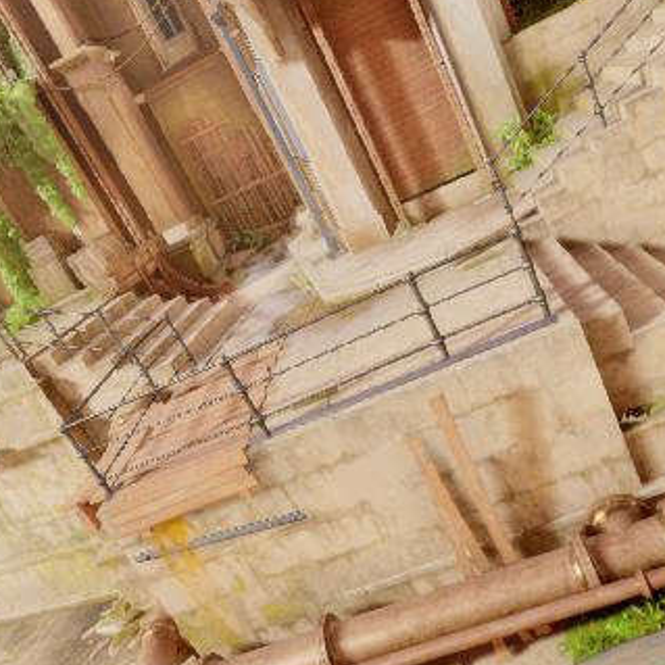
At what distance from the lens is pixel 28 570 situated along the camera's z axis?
41.7ft

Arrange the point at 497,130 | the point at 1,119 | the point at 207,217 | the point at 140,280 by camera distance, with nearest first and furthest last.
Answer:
the point at 497,130 → the point at 140,280 → the point at 1,119 → the point at 207,217

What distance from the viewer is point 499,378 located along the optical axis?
6331mm

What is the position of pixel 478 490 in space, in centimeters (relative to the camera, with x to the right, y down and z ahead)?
(144, 155, 646)

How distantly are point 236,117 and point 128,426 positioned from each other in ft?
31.5

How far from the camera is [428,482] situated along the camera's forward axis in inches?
252

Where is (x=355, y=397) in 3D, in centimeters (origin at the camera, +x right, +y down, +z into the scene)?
(25, 66, 672)

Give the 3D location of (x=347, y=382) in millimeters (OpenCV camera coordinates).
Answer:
(160, 503, 6639)

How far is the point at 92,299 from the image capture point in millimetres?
14705

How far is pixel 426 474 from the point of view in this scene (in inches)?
250

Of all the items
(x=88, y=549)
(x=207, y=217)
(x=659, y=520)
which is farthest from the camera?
(x=207, y=217)

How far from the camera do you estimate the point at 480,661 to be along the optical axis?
7.37 metres

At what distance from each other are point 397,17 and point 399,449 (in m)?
7.20

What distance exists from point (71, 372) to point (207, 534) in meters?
4.96

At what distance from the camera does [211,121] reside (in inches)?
650

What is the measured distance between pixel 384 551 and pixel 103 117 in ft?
39.3

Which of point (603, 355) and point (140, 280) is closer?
point (603, 355)

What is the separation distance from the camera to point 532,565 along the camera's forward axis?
6513 mm

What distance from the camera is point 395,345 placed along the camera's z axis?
7.60 meters

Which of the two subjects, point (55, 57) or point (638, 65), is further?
point (55, 57)

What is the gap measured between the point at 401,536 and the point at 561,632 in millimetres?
2095

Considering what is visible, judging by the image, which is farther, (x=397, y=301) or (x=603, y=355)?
(x=397, y=301)

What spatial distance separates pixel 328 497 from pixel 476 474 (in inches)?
62.8
